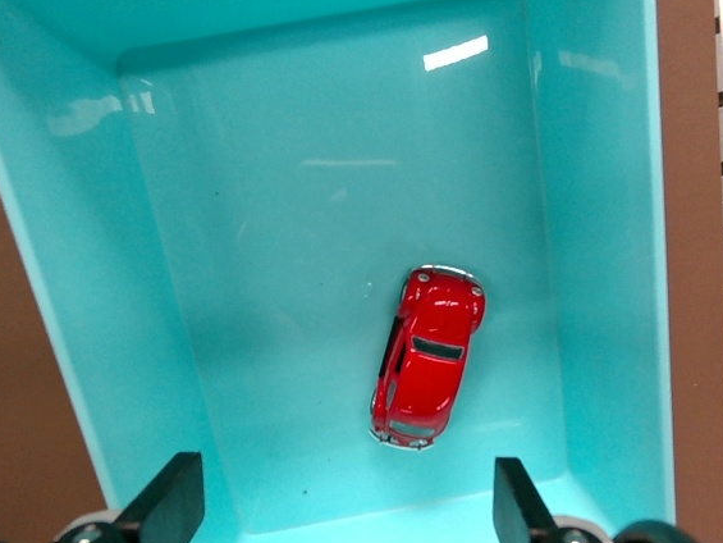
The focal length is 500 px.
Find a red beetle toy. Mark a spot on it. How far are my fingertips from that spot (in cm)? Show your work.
Where the fingertips would meet: pixel (353, 465), depth ≈ 16.4 cm
Red beetle toy: pixel (440, 311), depth ≈ 27.3 cm
Ahead = object depth - fingertip depth = 27.3 - 16.4 = 10.9 cm
Right of the fingertips ≈ 4.1 cm
Down from the fingertips ≈ -4.5 cm
Distance = sqrt(ahead^2 + right^2 + down^2) = sqrt(10.9^2 + 4.1^2 + (-4.5)^2) = 12.5 cm
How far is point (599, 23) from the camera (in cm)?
20.3
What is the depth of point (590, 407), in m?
0.279
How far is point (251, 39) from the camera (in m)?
0.258
